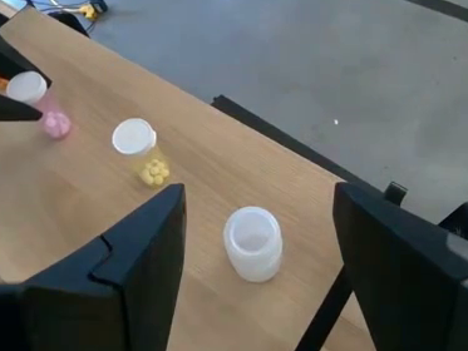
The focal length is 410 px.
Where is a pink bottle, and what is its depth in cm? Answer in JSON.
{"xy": [28, 90], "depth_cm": 29.2}
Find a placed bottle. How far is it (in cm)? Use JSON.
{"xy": [134, 137], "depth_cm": 26.0}
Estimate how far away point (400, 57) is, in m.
1.56
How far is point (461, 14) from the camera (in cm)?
163.6
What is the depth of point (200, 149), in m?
0.32
